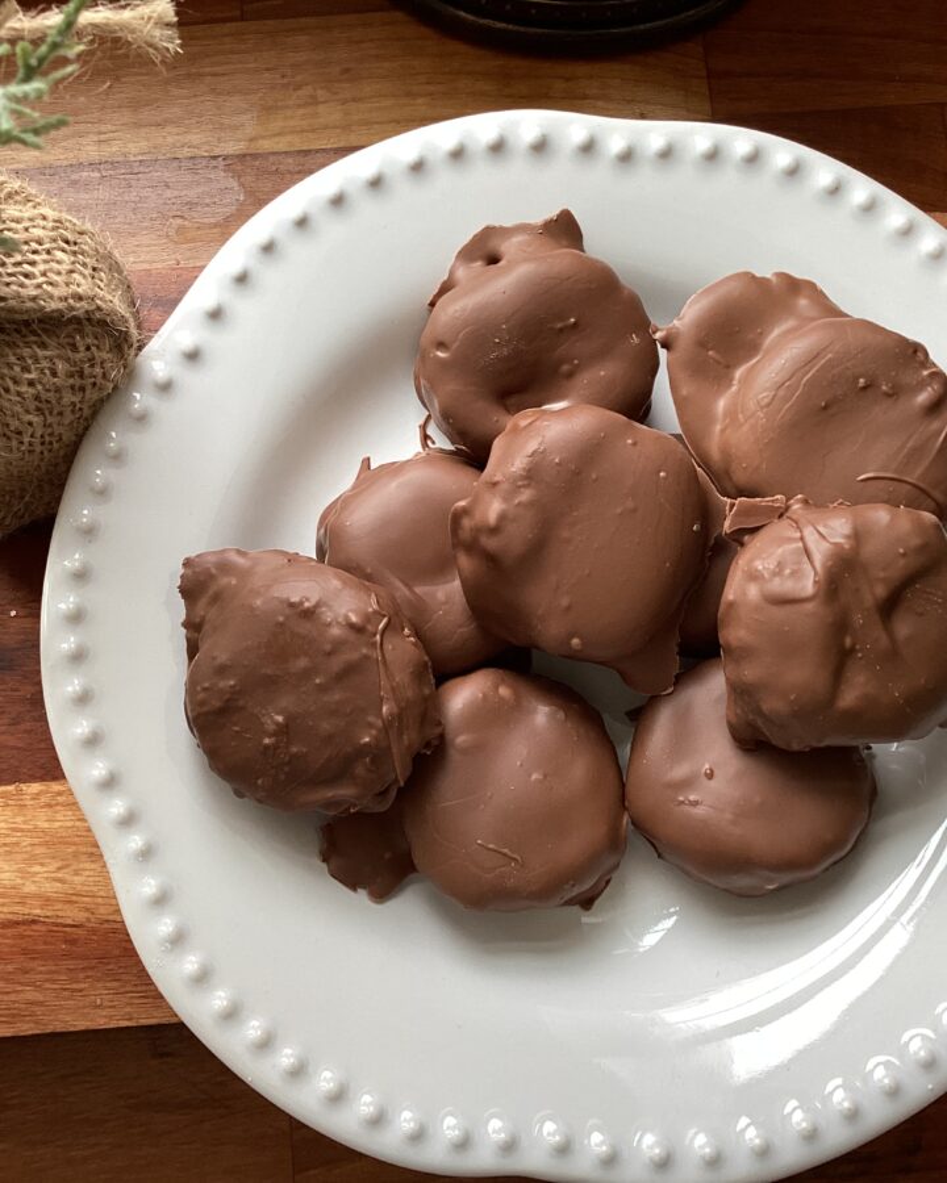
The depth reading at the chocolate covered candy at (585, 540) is 40.3 cm.
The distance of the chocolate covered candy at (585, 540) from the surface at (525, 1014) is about 11.1 cm.
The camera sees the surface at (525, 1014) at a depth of 42.9 cm.
